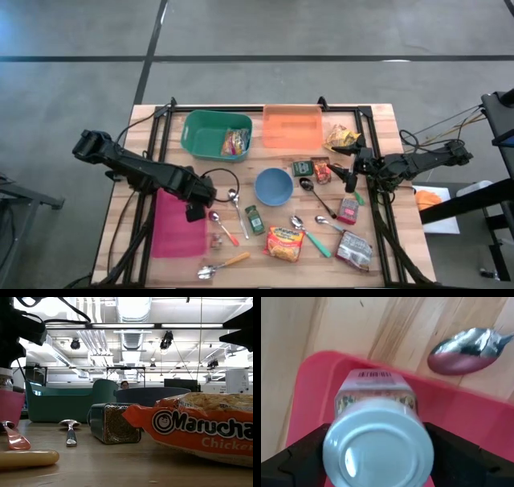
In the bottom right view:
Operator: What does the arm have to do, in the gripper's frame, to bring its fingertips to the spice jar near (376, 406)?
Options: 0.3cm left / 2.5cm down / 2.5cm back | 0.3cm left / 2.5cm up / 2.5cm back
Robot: 0.3cm left / 2.5cm up / 2.5cm back
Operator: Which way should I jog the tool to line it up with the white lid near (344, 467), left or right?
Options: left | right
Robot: left
